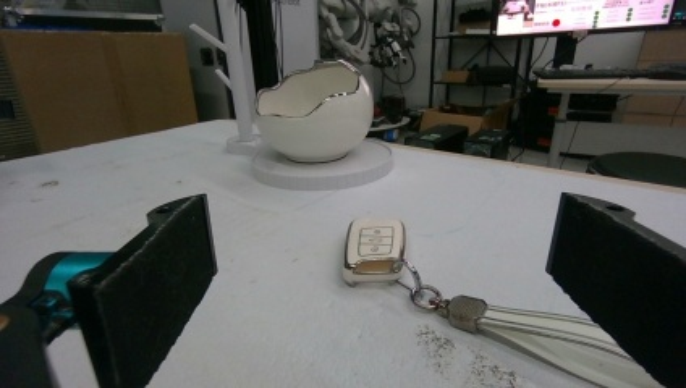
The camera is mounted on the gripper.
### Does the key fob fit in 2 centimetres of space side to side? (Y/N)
N

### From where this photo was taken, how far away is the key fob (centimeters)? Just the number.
22.4

